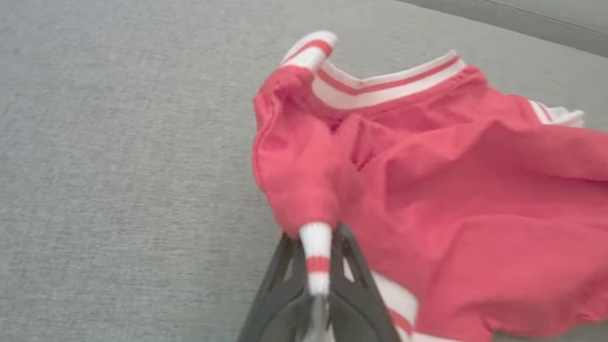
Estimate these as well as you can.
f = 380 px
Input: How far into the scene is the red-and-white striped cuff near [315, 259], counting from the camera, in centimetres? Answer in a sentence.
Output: The estimated depth of the red-and-white striped cuff near [315, 259] from the camera is 8.5cm.
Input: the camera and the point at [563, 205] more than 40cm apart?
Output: no
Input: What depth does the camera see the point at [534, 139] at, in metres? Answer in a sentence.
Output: Looking through the camera, the point at [534, 139] is about 0.189m away.
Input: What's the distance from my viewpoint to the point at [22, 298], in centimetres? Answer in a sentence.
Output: Relative to the camera, the point at [22, 298] sits at a depth of 14.2cm.
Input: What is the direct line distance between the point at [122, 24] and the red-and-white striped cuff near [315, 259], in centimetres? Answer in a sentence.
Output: distance from the point at [122, 24] to the red-and-white striped cuff near [315, 259] is roughly 22.9cm
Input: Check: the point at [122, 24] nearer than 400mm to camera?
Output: yes
